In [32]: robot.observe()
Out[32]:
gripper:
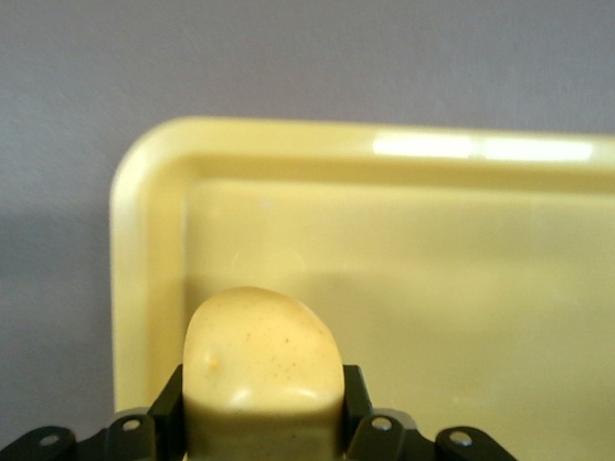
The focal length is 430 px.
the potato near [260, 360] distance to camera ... 139 millimetres
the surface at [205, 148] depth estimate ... 183 millimetres
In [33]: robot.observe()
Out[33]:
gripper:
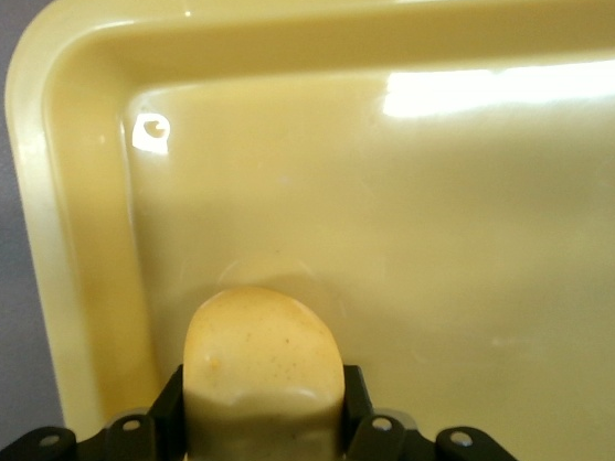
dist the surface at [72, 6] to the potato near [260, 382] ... 130 millimetres
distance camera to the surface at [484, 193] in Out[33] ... 163 millimetres
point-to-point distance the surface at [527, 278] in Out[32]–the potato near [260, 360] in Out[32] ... 150 millimetres
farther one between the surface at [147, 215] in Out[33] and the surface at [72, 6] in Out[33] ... the surface at [147, 215] in Out[33]
